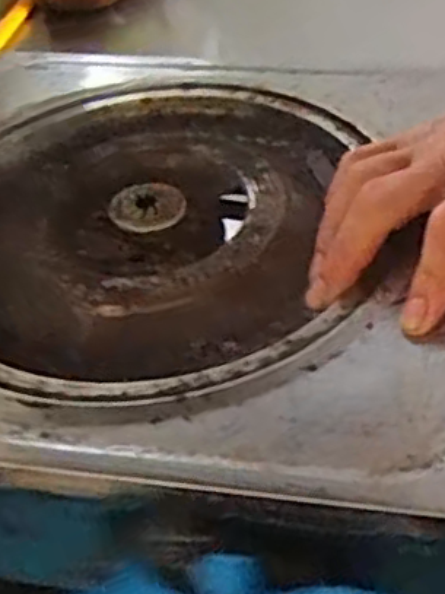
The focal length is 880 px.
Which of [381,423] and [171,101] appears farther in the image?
[171,101]

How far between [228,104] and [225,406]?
0.218 metres

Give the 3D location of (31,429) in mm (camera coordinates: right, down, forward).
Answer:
(-67, 47, 321)

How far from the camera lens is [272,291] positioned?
0.372 metres

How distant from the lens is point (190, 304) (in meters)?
0.366

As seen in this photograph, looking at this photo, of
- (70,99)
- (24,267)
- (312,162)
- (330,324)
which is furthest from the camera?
(70,99)

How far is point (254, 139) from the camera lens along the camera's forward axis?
0.465m

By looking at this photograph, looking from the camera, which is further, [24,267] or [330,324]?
[24,267]

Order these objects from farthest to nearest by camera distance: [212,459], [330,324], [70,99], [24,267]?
1. [70,99]
2. [24,267]
3. [330,324]
4. [212,459]

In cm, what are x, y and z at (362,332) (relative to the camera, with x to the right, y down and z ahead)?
(5.5, 1.4, 34.0)

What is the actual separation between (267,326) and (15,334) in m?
0.103

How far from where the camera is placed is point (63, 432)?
12.52 inches

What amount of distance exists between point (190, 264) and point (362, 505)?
13.9 centimetres

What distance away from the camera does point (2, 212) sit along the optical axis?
433 millimetres

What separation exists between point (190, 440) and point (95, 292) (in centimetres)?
8.8

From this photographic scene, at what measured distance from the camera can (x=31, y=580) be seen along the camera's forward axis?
36.4cm

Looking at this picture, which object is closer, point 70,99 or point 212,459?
point 212,459

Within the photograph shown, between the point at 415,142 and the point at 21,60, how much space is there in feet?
0.867

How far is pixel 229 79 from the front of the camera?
0.490 m

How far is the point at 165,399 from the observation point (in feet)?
1.067

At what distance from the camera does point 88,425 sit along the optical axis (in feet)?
1.048

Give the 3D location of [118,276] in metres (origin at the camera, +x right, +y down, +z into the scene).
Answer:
(-0.044, -0.009, 0.377)

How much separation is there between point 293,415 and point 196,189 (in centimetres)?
15.2
